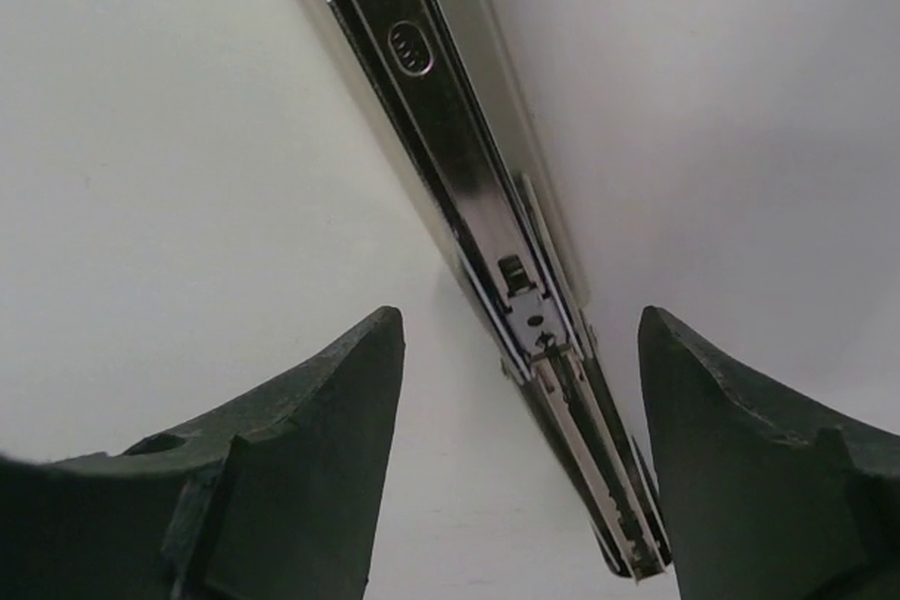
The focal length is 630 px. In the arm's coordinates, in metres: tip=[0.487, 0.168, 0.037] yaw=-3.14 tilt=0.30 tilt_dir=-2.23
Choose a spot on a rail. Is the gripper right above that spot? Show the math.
Rail: at (519, 313)
Where the gripper would land: (519, 320)
Offset right in the picture ≈ -0.001 m
Offset up in the picture ≈ 0.006 m
Picture right, in the arm's axes = (cos(yaw), sin(yaw)) = (cos(-3.14), sin(-3.14)) = (-1.000, -0.002)
Picture up, in the arm's axes = (-sin(yaw), cos(yaw)) = (0.002, -1.000)
Move = offset right × picture right + offset up × picture up = -0.001 × (-1.000, -0.002) + 0.006 × (0.002, -1.000) = (0.001, -0.006) m
Goal = tip + move = (0.487, 0.168) + (0.001, -0.006) = (0.488, 0.162) m
Length of the move = √(0.001² + (-0.006)²) = 0.006 m
Lined up (within 0.02 m)? 0.006 < 0.02, so yes
